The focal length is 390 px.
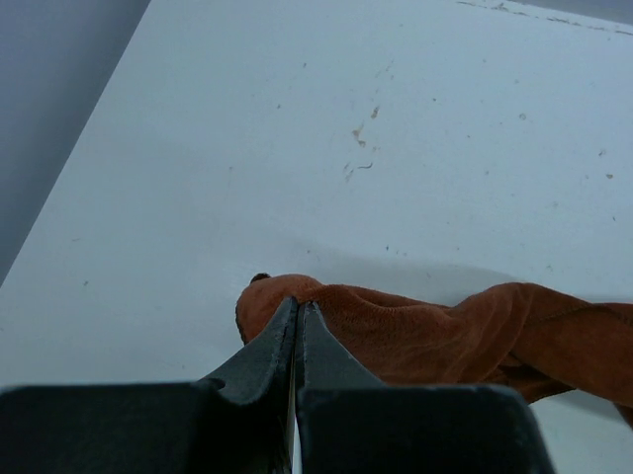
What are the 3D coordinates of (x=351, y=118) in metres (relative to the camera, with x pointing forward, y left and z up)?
(0.424, -0.032, 0.135)

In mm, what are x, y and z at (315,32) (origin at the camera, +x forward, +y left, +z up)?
(458, 9, 249)

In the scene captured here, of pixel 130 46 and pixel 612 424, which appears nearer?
pixel 612 424

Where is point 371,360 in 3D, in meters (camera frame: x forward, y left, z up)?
(0.235, -0.030, -0.074)

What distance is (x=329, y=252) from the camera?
1.252 ft

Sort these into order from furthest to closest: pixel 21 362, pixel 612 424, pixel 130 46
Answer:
1. pixel 130 46
2. pixel 21 362
3. pixel 612 424

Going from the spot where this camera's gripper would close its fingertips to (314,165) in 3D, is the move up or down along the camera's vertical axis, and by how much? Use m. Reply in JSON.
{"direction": "up", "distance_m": 0.104}

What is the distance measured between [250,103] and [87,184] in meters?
0.196

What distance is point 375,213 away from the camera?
392 mm

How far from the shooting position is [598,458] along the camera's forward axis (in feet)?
1.072

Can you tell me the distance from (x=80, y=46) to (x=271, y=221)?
12.01 inches

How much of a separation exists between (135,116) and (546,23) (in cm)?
49.4

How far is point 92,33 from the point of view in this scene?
44.5 centimetres

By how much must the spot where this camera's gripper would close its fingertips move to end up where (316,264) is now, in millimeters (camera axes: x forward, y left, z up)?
(230, -1, 1)

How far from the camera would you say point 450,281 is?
1.219ft

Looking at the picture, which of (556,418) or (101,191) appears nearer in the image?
(556,418)

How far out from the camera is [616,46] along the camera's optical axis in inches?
17.52

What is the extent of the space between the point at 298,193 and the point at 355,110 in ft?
0.383

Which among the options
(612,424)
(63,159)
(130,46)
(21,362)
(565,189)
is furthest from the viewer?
(130,46)

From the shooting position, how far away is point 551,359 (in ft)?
1.016

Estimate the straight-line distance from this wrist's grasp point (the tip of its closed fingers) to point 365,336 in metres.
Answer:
0.093

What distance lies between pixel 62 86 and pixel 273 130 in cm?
24.2

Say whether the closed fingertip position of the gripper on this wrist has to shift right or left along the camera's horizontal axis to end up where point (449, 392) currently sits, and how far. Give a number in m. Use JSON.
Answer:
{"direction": "right", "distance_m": 0.019}

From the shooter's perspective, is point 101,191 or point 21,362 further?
point 101,191

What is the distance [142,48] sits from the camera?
1.498ft

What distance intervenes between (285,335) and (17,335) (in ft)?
1.279

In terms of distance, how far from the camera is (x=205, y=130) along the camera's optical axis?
1.387 feet
